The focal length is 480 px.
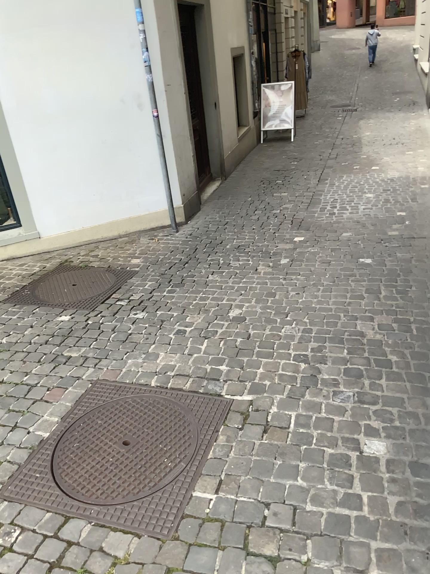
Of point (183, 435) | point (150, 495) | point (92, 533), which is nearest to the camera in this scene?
point (92, 533)

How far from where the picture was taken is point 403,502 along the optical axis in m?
1.73

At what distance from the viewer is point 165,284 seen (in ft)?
12.5

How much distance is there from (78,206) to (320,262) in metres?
2.46

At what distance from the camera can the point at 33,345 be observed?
3055mm

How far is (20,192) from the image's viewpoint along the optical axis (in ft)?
14.7

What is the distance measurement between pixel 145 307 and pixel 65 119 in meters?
2.14

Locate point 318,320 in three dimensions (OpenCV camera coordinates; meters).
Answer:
(0.66, 0.25, 3.04)

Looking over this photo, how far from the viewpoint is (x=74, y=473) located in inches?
80.2

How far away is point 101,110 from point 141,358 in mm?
2772

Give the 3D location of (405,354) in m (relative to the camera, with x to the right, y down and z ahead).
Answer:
(1.04, 0.40, 2.59)

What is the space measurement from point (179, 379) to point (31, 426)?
771 millimetres

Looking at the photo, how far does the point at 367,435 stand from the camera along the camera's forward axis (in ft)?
6.75

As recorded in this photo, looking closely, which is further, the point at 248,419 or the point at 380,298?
the point at 380,298

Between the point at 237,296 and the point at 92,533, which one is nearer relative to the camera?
the point at 92,533

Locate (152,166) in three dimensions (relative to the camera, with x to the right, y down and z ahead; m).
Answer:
(-0.64, -1.19, 4.94)

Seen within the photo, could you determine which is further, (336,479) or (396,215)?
(396,215)

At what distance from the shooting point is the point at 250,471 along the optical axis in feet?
6.34

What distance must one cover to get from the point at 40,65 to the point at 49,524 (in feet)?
12.4

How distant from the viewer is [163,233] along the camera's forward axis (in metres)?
5.00

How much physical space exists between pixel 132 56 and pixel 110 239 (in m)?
1.78

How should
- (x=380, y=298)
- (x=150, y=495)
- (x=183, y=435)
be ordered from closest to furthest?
(x=150, y=495) < (x=183, y=435) < (x=380, y=298)

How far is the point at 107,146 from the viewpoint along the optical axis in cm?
467
